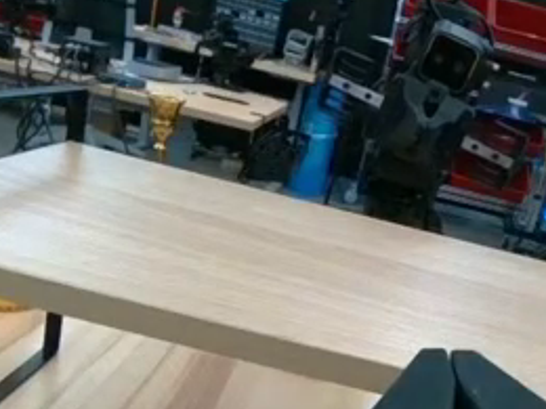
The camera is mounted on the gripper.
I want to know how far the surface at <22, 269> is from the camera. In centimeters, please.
About 24.6 centimeters.

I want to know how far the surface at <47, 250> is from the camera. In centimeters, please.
The depth is 26.7 centimeters.

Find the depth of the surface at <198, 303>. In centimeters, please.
It's about 24.5 centimeters away.

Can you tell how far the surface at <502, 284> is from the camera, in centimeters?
Somewhere near 33.5 centimeters.

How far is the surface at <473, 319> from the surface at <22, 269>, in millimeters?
Around 175 millimeters, point to point.

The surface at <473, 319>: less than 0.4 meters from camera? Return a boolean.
true

